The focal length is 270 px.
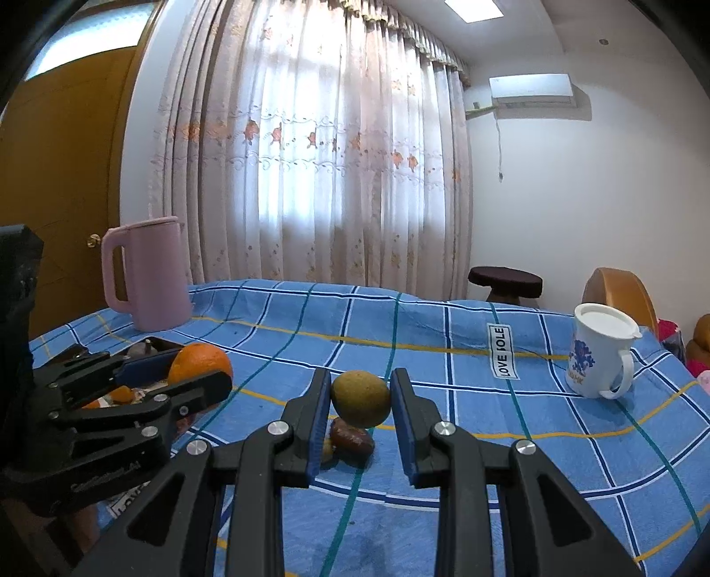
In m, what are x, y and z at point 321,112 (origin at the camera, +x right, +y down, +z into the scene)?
(-0.194, -1.032, 1.180)

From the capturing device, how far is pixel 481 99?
1860 mm

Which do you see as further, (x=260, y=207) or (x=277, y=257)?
(x=277, y=257)

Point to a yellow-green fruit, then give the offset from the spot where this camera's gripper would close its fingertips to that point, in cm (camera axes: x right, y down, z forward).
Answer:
[360,398], offset (0.0, 0.2, -1.9)

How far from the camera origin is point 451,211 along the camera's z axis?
2.063 metres

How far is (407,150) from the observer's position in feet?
5.326

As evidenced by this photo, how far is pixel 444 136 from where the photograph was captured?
1843 mm

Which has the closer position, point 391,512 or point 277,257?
point 391,512

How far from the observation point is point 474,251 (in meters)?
2.371

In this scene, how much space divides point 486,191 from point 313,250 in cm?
179.2

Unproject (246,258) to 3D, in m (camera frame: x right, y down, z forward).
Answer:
(-0.489, -0.208, 1.117)

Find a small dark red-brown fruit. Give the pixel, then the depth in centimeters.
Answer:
(351, 436), 19.2 centimeters

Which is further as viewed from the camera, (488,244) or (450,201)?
(488,244)

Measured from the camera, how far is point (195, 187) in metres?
0.888

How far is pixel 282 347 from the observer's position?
387 millimetres

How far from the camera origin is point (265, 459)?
6.4cm

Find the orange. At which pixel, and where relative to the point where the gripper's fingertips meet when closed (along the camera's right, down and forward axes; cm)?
[199, 362], offset (-9.4, -0.3, 1.0)

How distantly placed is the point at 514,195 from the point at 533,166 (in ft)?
1.124

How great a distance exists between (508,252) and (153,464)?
2.594 metres

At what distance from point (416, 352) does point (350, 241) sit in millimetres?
1185
